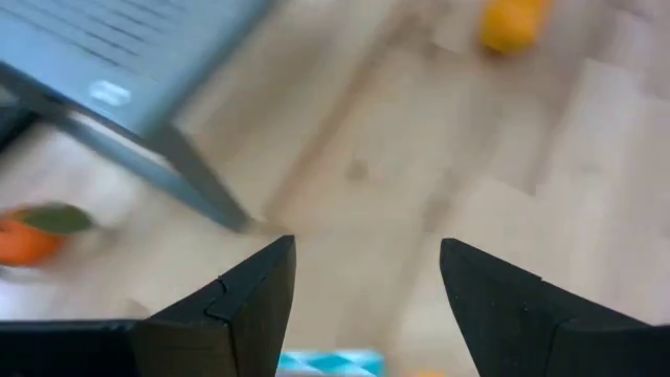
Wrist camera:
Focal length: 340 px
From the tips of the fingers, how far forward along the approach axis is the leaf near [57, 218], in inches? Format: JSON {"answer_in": 5}
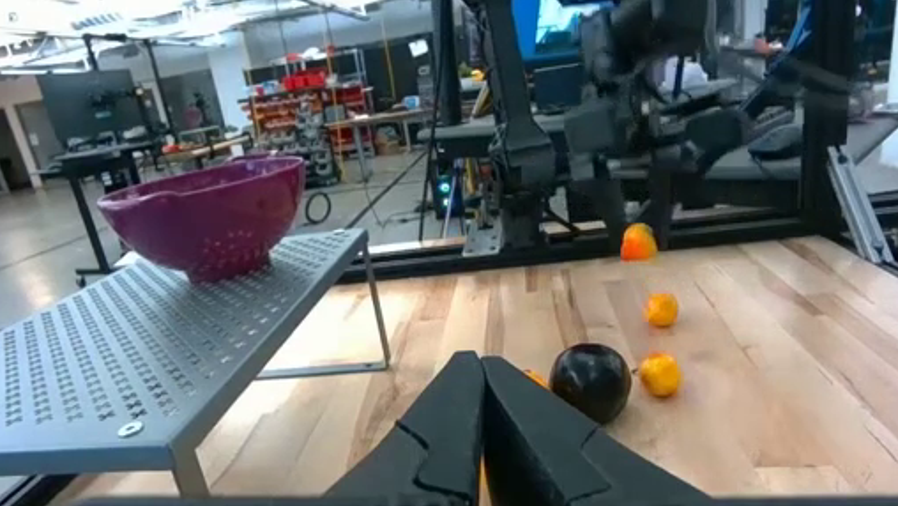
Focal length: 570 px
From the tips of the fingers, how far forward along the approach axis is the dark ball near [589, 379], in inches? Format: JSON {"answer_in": 10}
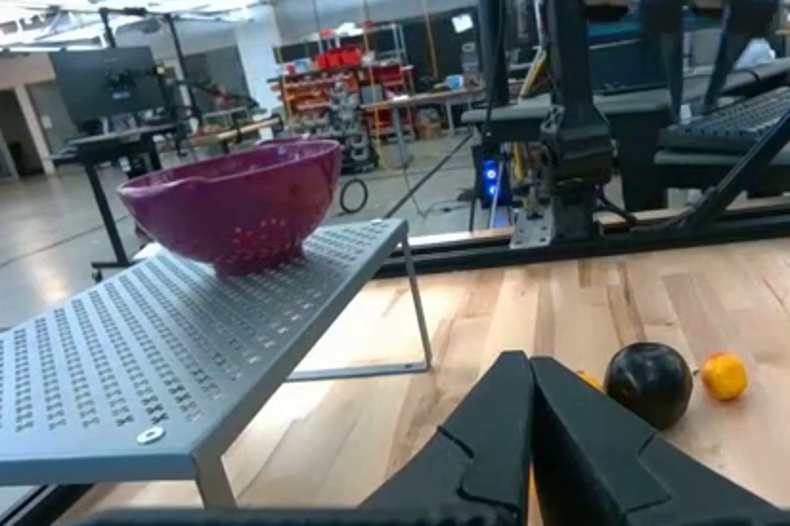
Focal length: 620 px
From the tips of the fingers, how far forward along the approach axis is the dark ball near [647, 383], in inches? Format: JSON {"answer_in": 10}
